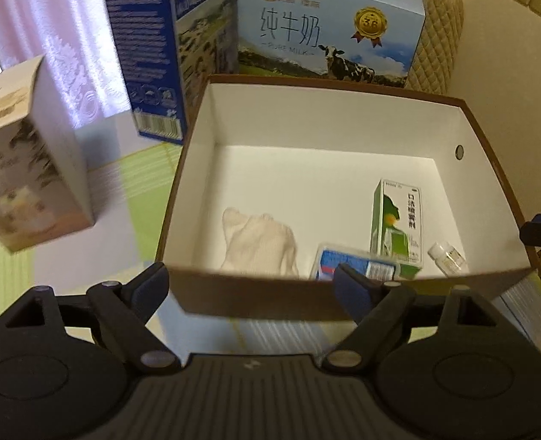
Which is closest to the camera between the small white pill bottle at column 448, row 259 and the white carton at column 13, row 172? The white carton.
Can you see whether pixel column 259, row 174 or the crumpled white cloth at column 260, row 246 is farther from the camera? Pixel column 259, row 174.
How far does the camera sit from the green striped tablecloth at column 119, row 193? 38.0 cm.
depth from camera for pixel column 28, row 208 27.3 cm.
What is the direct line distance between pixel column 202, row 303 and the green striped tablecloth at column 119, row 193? 20.7 cm.
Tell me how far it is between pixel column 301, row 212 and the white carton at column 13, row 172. 32.3 cm.
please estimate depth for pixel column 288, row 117 39.1 cm.
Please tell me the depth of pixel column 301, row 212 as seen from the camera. 38.1 cm.
